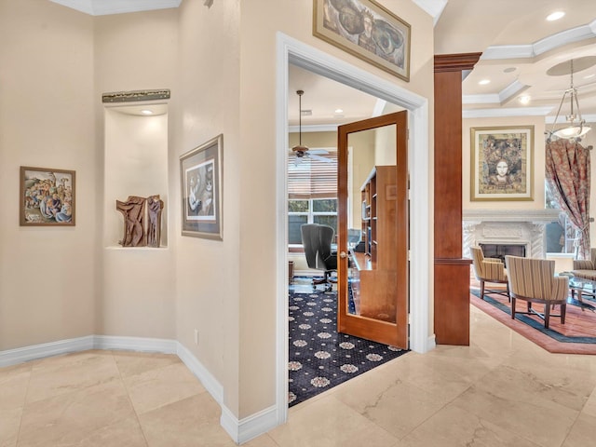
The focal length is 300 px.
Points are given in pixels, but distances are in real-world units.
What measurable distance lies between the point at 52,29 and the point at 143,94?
967 millimetres

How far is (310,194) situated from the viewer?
6.53m

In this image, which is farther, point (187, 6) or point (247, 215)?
point (187, 6)

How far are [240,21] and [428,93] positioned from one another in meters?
2.00

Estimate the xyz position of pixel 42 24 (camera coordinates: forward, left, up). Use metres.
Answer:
(2.68, 2.29, 1.78)

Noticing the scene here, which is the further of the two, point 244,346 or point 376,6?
point 376,6

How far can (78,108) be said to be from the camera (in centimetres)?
283

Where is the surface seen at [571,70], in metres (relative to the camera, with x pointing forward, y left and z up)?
(4.51, -4.13, 2.31)

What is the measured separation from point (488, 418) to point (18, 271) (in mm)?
3828

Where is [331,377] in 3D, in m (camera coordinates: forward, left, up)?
(2.41, -0.27, -1.24)

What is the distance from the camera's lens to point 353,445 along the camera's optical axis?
166cm

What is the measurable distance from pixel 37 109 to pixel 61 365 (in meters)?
2.26

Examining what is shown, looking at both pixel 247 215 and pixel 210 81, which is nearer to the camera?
pixel 247 215

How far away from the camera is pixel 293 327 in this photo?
3.53m

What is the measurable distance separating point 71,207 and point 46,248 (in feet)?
1.38

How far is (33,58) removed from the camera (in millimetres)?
2646

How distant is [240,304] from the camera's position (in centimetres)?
169

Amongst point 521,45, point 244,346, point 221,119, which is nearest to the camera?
point 244,346

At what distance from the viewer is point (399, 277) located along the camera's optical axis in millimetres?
2953

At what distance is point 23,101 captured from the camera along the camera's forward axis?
2.62 meters

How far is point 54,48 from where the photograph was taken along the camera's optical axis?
272 centimetres

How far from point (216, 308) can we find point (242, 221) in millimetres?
828

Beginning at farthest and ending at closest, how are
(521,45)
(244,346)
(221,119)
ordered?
(521,45), (221,119), (244,346)
